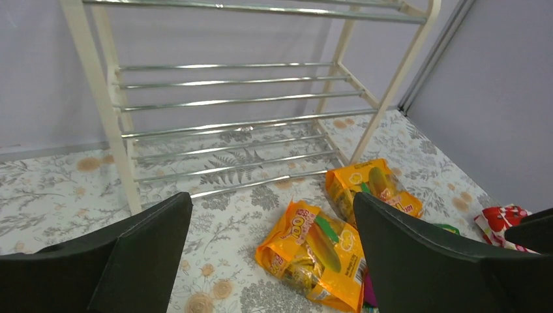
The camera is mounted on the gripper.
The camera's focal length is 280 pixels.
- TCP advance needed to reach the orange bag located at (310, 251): 3.3 inches
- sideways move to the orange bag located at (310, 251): Right 2.0 inches
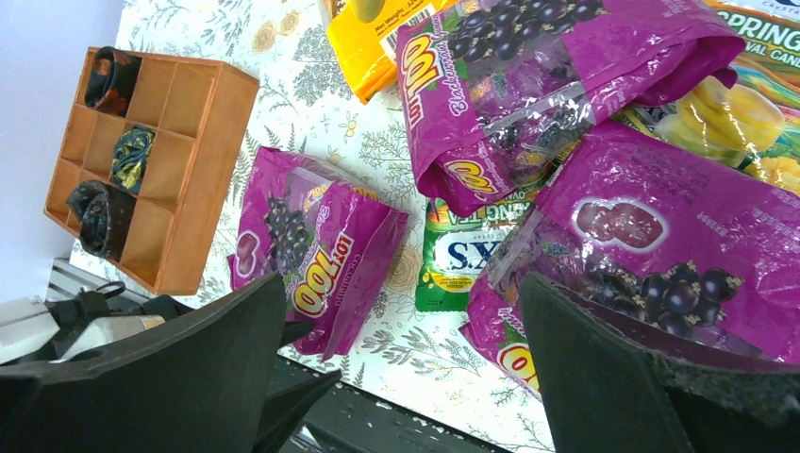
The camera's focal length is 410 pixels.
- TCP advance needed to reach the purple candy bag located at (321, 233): 4.5 inches
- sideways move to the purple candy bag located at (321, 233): Left 2.4 inches
